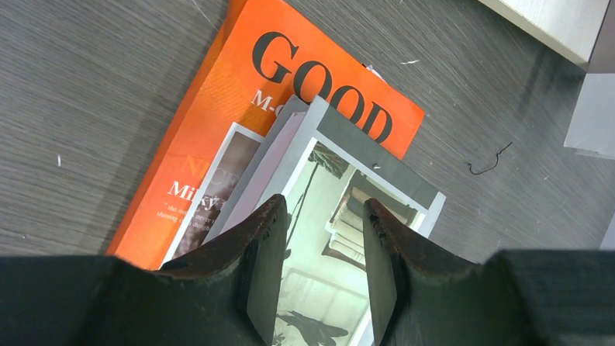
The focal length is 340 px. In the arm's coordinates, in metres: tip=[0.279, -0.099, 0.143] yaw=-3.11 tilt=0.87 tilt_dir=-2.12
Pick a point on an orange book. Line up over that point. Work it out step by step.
Orange book: pixel (274, 60)
Where the gripper would land: (270, 177)
Error right in the picture ≈ 0.020 m
Error up in the picture ≈ 0.071 m
Picture right, in the arm's axes = (cos(yaw), sin(yaw)) = (cos(-3.11), sin(-3.11)) = (-1.000, -0.032)
Picture up, in the arm's axes = (-sin(yaw), cos(yaw)) = (0.032, -1.000)
Move = error right × picture right + error up × picture up = 0.020 × (-1.000, -0.032) + 0.071 × (0.032, -1.000) = (-0.018, -0.072) m
New position = tip + move = (0.279, -0.099) + (-0.018, -0.072) = (0.261, -0.171) m
Length of the move = √((-0.018)² + (-0.072)²) = 0.074 m
Lined up before moving (within 0.02 m)? 0.074 ≥ 0.02, so no
